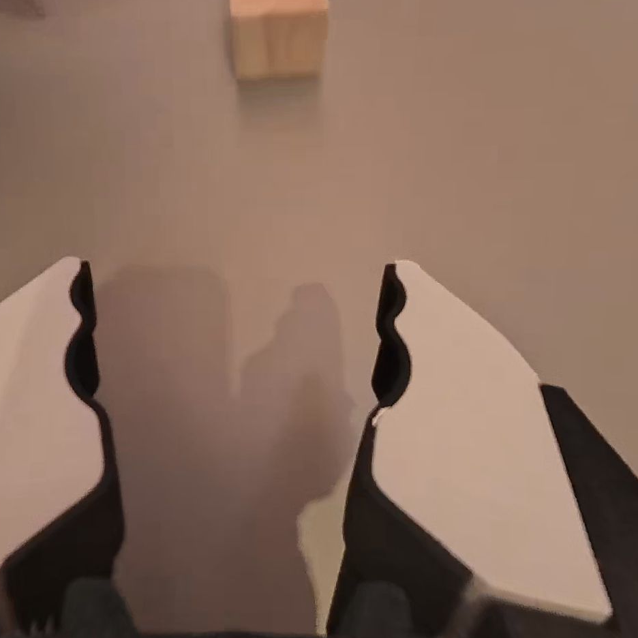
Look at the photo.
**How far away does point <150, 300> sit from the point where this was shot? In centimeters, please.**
21.8 cm from the camera.

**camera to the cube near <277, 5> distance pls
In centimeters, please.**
It's about 21.3 cm away.

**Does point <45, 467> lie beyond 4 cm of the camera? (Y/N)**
Y

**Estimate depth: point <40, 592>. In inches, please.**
It's roughly 2.5 in from the lens.

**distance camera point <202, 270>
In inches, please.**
Point <202, 270> sits about 8.8 in away.

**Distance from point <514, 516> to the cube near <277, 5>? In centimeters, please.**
Straight line: 20.8 cm.

